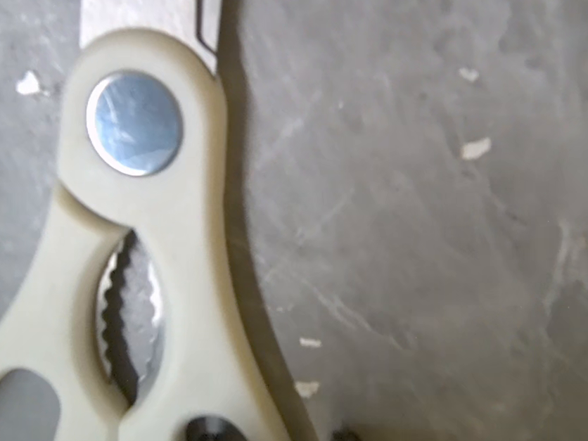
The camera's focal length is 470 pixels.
What's the depth of the surface at (24,217) in this frame? Round it. Reply in plain English.
=> The depth of the surface at (24,217) is 9 centimetres.
Need depth of the surface at (387,219) from the camera. Round it. Reply in plain English.
=> Looking through the camera, the surface at (387,219) is about 8 centimetres away.
From the camera's viewpoint, is the surface at (12,79) closer in than the surface at (20,388)?
=> Yes.
Along the viewing direction, how far away is the cream scissors at (143,269)? Round it. Reply in plain English.
=> Seen from the camera, the cream scissors at (143,269) lies at a depth of 9 centimetres.
Not the pixel distance, the real one: how far is the surface at (197,224) from the surface at (418,421)? Round it. Reply in plain English.
=> Measured in 3D, the distance from the surface at (197,224) to the surface at (418,421) is 6 centimetres.
How far back from the lens is the surface at (197,224)? Round it. Reply in plain English.
=> In this image, the depth of the surface at (197,224) is roughly 8 centimetres.
What's the depth to the surface at (418,421)? Round it. Reply in plain English.
=> The estimated depth of the surface at (418,421) from the camera is 10 centimetres.
Is the separation between the surface at (213,352) and the camera under 5 centimetres?
=> No.
